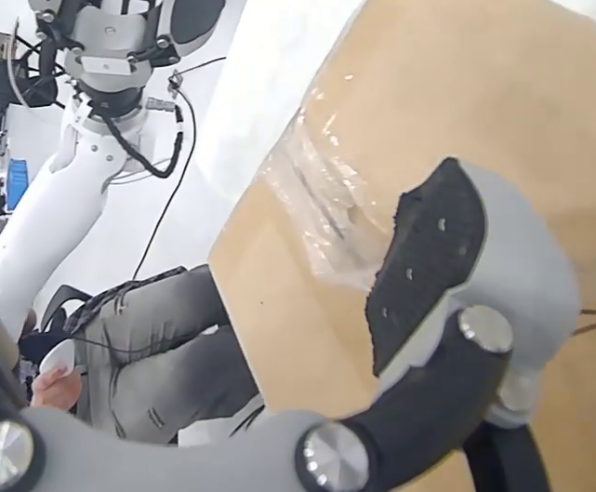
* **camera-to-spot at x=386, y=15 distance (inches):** 7.4
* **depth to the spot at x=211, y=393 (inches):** 38.7
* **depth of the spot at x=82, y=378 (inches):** 40.7
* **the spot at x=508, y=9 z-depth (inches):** 6.1
